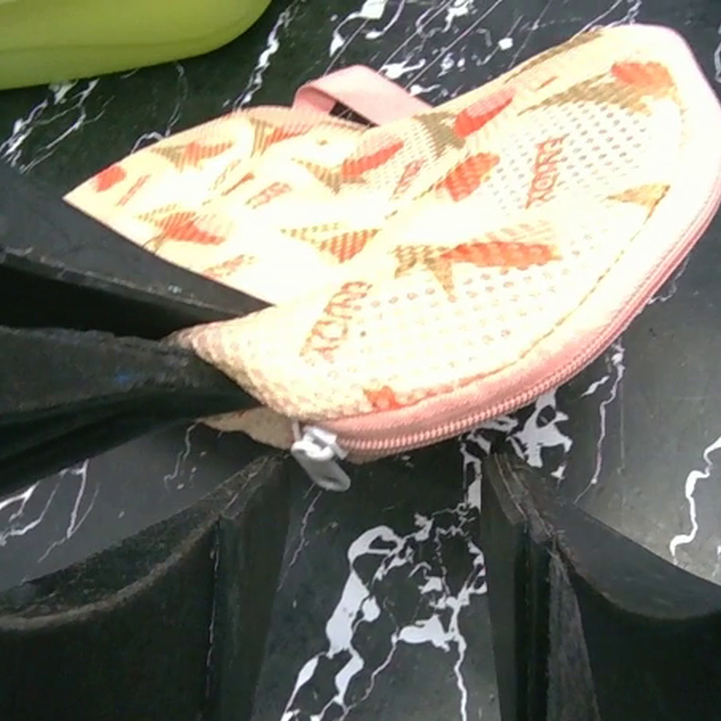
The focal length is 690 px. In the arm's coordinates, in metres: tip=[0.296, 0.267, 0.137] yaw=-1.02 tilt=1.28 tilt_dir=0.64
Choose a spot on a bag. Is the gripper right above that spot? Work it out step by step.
Bag: at (460, 239)
Going straight down, the gripper lands at: (382, 468)
Error right in the image ~ 0.023 m
Error up in the image ~ 0.039 m
Image right, in the arm's axes = (cos(yaw), sin(yaw)) = (cos(-1.02), sin(-1.02)) = (0.523, -0.852)
Image up, in the arm's axes = (-sin(yaw), cos(yaw)) = (0.852, 0.523)
Move = error right * image right + error up * image up = 0.023 * (0.523, -0.852) + 0.039 * (0.852, 0.523) = (0.045, 0.001) m
Target = tip + move = (0.296, 0.267) + (0.045, 0.001) = (0.341, 0.268) m
Distance to move = sqrt(0.045**2 + 0.001**2) = 0.045 m
Lined up (within 0.02 m)? 0.045 >= 0.02, so no
